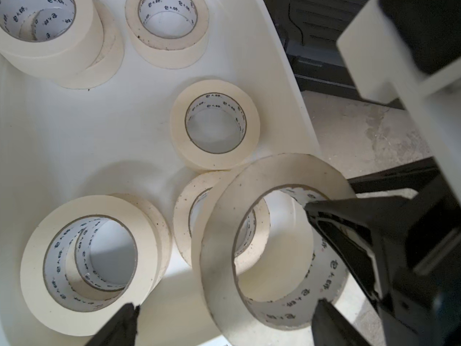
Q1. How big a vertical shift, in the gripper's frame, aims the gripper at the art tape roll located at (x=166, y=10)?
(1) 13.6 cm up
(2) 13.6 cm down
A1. 1

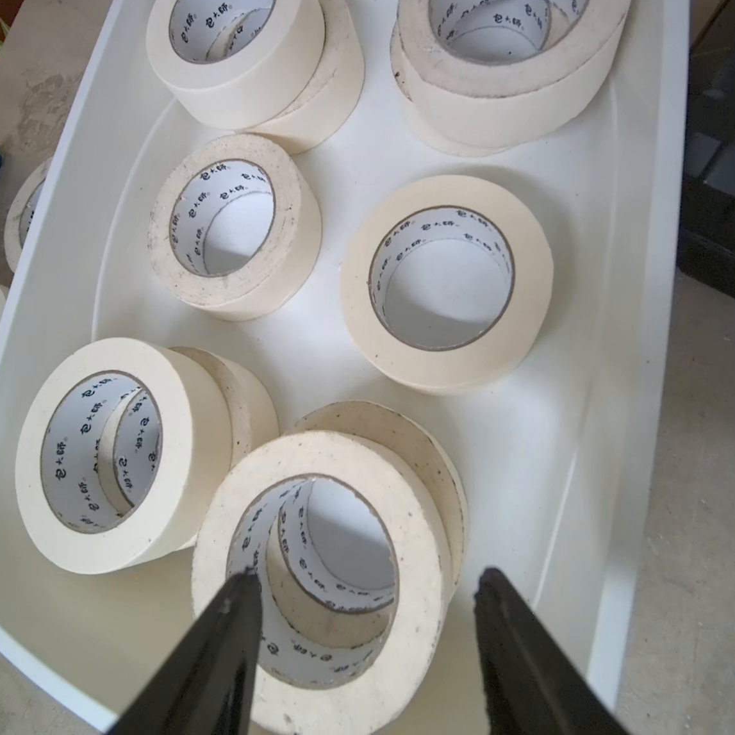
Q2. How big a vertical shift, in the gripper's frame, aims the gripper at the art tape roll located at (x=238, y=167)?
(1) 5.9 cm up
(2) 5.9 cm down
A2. 1

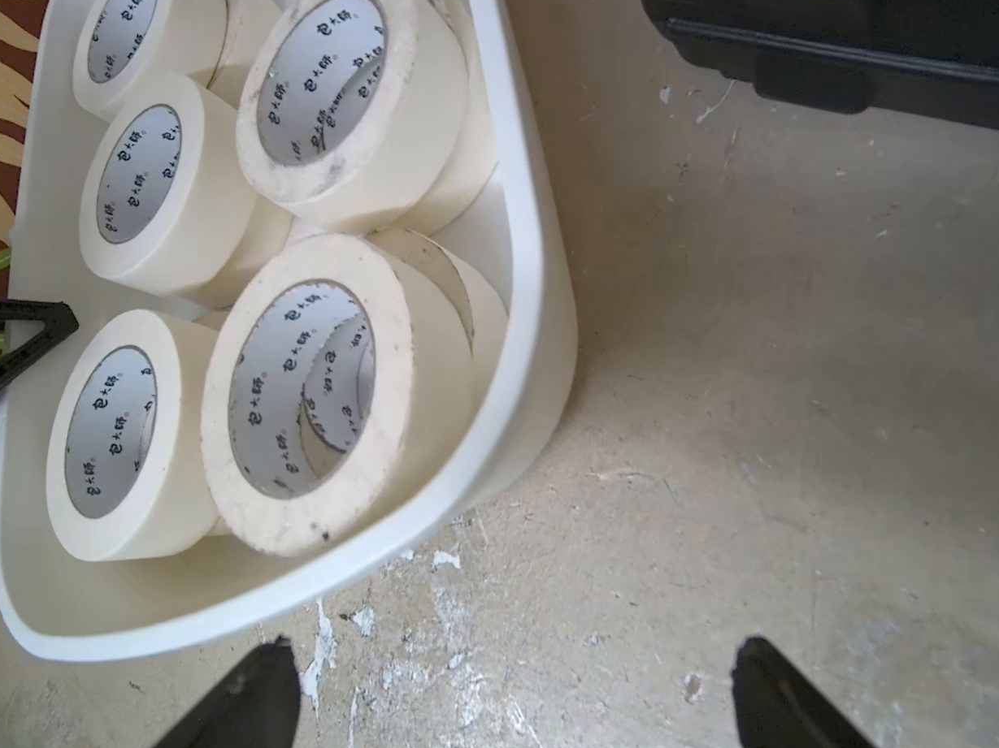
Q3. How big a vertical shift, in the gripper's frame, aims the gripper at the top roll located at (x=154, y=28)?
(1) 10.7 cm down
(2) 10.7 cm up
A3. 2

